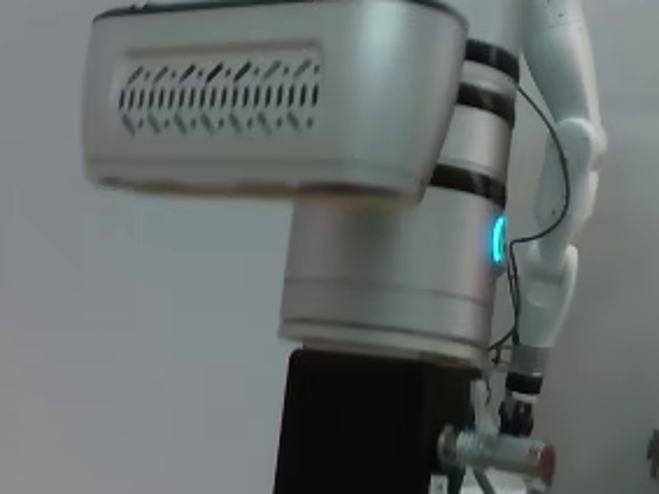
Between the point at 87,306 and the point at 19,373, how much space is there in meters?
0.052

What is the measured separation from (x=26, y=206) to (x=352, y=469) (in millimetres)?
338

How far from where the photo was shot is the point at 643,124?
9.144 ft

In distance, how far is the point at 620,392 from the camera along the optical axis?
2.913 metres

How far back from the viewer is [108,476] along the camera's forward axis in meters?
0.759

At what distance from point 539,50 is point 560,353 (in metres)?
0.829

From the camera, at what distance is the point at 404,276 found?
44.3 centimetres

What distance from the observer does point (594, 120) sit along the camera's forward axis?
2.298 metres

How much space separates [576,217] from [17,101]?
1.665 metres

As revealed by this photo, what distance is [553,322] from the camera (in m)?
2.342

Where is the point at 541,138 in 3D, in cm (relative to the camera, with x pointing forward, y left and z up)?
(267.2, -38.5, 20.0)

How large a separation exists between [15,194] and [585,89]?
5.482 ft

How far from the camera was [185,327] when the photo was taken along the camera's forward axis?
0.748 m

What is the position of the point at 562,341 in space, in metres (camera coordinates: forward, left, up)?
(2.894, -0.453, -0.184)

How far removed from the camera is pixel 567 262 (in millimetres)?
2311

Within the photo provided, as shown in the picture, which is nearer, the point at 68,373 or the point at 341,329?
the point at 341,329

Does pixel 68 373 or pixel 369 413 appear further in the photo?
pixel 68 373

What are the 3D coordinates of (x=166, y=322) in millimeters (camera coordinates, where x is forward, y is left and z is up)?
(747, 86, -40)

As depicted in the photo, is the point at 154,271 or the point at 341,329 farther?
the point at 154,271

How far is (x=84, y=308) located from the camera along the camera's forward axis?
0.743m
